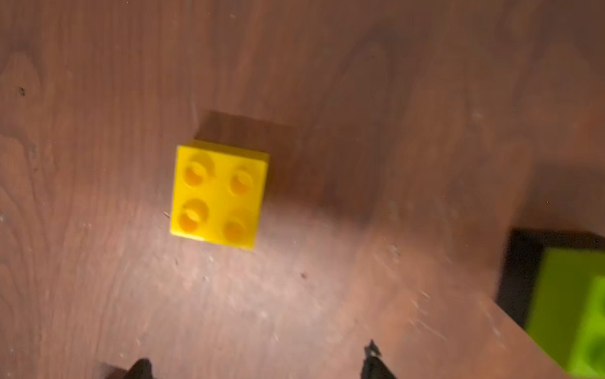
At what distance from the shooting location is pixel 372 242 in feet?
0.464

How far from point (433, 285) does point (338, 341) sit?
4.7 centimetres

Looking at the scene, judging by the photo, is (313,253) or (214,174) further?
(313,253)

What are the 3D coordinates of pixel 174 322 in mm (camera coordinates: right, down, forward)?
(-60, 58, 147)

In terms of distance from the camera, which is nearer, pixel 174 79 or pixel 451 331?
pixel 174 79

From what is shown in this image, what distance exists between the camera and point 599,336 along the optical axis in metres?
0.108

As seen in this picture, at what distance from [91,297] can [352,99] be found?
0.141 m

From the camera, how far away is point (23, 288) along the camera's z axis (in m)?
0.140

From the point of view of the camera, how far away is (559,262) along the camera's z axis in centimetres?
11.8

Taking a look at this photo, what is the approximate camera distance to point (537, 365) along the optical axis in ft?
0.514

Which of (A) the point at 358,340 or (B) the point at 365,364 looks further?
(A) the point at 358,340

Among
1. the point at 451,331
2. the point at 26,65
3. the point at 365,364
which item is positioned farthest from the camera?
the point at 451,331

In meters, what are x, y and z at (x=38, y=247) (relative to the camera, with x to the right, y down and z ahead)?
(-0.120, 0.025, 0.136)

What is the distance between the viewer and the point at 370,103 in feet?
0.424

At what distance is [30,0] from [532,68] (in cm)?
18.7

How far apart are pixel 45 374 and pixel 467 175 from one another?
0.701 ft

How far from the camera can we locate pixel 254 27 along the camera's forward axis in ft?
0.397

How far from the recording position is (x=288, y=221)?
5.44 inches

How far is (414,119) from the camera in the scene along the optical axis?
0.430 feet

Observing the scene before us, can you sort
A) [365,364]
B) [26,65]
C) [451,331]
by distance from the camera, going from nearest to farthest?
[365,364], [26,65], [451,331]

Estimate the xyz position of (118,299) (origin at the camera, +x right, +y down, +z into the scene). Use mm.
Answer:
(-85, 47, 143)

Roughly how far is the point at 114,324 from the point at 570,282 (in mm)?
179
